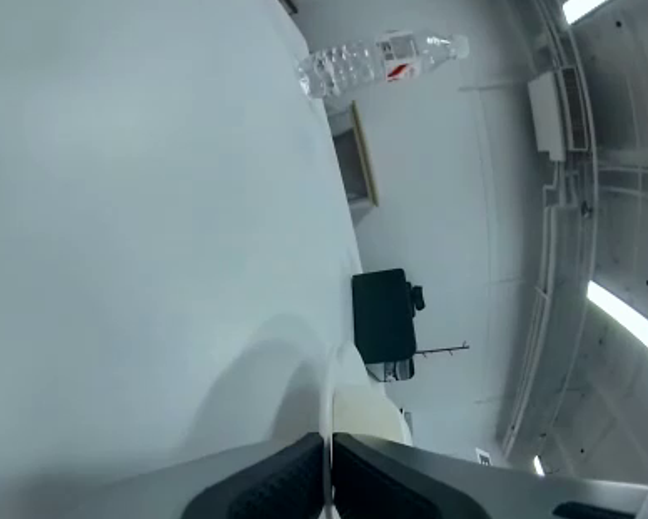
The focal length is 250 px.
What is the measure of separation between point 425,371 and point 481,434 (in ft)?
7.855

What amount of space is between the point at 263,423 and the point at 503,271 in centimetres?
399.3

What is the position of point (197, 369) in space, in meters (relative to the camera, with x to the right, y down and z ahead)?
(-0.048, 0.040, 0.083)

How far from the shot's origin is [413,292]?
329.9 centimetres

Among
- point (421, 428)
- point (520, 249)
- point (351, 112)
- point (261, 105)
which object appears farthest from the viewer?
point (421, 428)

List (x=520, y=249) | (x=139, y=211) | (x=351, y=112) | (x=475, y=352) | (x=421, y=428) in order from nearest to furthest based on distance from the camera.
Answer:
(x=139, y=211) → (x=351, y=112) → (x=520, y=249) → (x=475, y=352) → (x=421, y=428)

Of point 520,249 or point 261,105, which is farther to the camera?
point 520,249

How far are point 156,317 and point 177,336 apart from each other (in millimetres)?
11

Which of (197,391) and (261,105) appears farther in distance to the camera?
(261,105)

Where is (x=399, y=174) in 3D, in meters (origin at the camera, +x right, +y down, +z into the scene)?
(0.952, -1.104, 3.171)

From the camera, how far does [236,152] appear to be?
14.2 centimetres

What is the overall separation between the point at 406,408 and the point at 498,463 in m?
2.528

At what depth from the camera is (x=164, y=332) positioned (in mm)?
75

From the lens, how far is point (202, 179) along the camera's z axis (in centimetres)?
11.1

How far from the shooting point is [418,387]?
3956 mm

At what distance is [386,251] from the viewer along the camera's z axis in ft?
11.367

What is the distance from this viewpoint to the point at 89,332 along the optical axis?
0.168 feet

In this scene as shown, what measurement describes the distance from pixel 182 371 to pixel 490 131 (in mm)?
3820

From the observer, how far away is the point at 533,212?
288.8 centimetres

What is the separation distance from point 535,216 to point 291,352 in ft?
13.203

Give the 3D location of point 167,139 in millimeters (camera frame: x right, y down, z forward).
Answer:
(-63, -52, 94)

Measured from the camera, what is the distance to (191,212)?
100 millimetres
